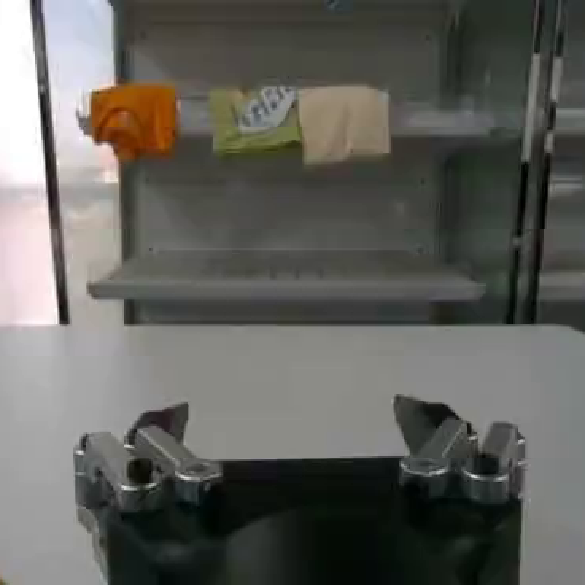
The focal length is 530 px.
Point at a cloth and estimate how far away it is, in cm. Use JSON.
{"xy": [342, 112], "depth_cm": 111.0}
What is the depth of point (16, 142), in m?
1.715
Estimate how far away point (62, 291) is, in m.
1.094
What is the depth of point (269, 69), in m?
1.456
